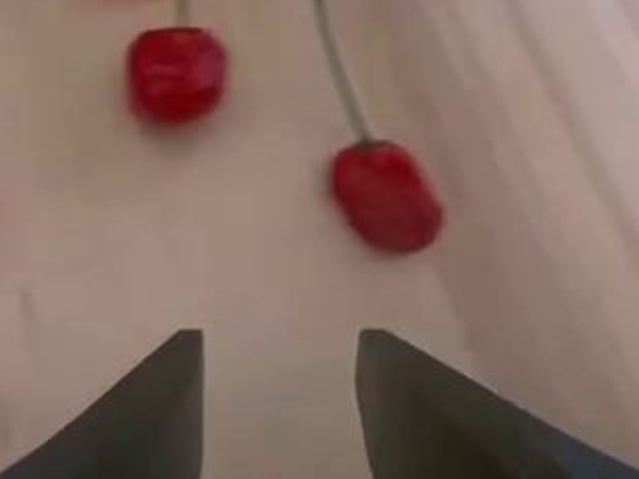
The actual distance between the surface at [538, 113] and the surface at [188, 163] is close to 4 in.
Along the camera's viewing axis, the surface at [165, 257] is 6 in out.
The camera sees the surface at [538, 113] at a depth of 7 in.
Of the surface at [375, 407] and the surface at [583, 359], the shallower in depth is the surface at [375, 407].
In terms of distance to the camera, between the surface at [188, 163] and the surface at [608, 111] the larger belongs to the surface at [608, 111].
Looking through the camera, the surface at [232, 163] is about 6 in away.
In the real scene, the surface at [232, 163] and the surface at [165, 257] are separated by 1 in, point to point.
